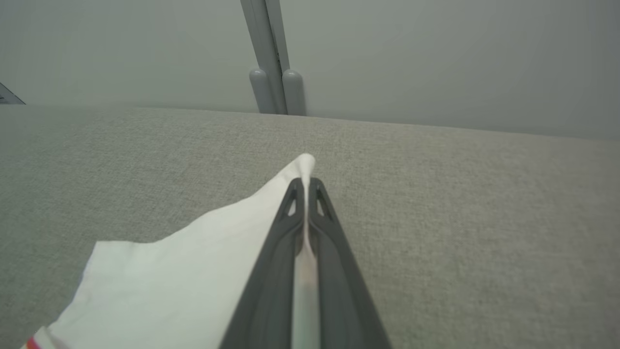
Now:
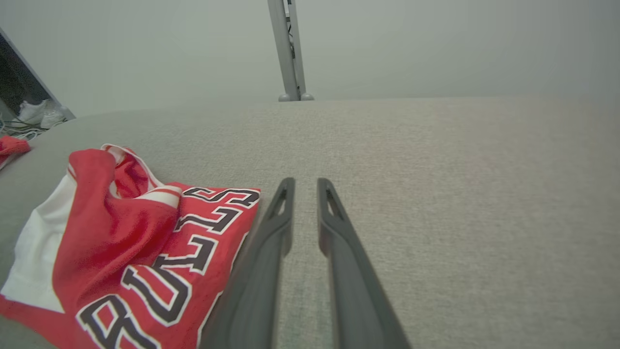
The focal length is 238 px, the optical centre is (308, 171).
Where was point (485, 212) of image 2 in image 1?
out of view
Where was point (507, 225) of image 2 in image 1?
out of view
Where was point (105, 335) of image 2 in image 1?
out of view
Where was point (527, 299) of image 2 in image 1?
out of view
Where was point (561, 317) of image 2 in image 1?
out of view
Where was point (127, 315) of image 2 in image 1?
out of view
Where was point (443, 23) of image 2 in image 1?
out of view
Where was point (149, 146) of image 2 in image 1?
out of view
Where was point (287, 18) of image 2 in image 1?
out of view
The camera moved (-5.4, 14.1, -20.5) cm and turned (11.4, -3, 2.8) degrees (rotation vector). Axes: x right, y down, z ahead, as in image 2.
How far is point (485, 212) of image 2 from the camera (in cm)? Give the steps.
Match in image 1: out of view, so can't triangulate
Depth ≈ 19.6 cm
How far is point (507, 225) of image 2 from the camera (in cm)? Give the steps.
Match in image 1: out of view, so can't triangulate
Depth ≈ 18.6 cm
